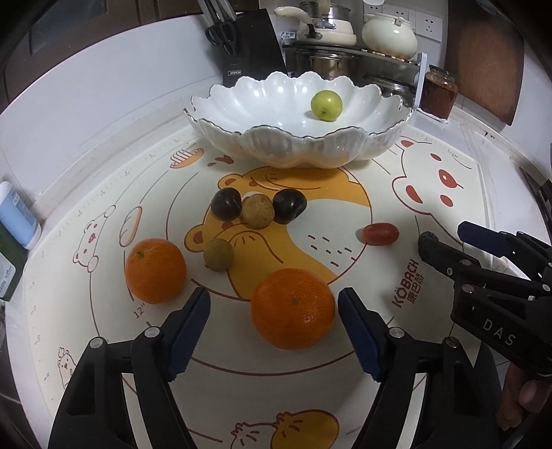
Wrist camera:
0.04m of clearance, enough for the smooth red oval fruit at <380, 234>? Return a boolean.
True
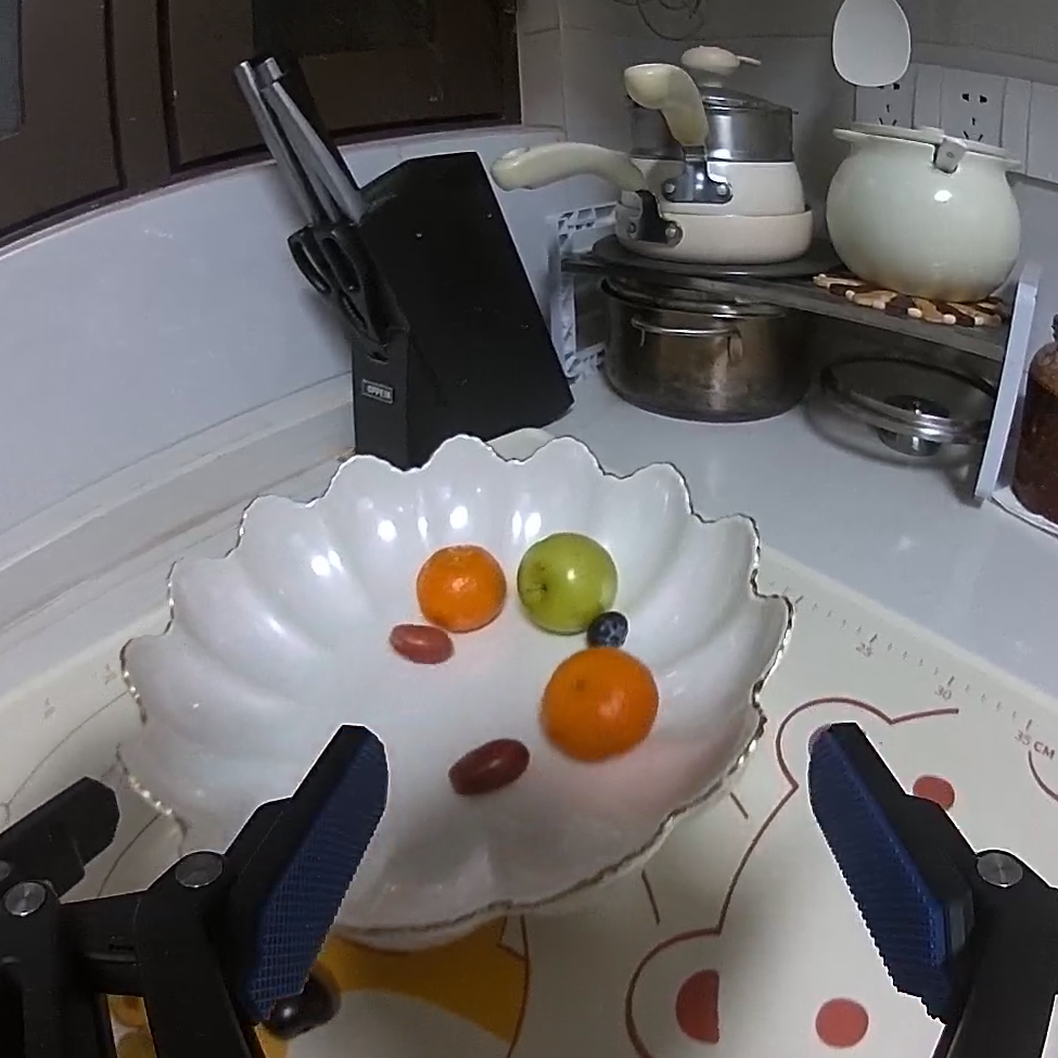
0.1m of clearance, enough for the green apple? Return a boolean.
True
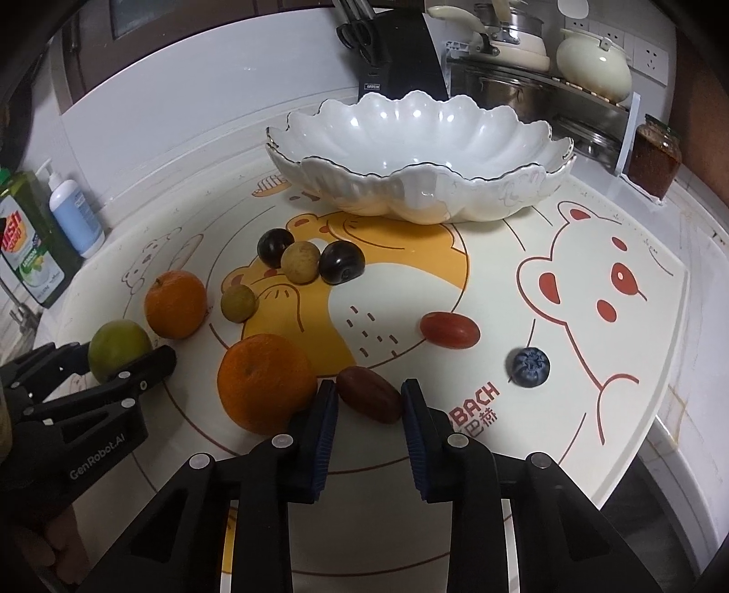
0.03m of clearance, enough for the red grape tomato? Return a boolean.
True
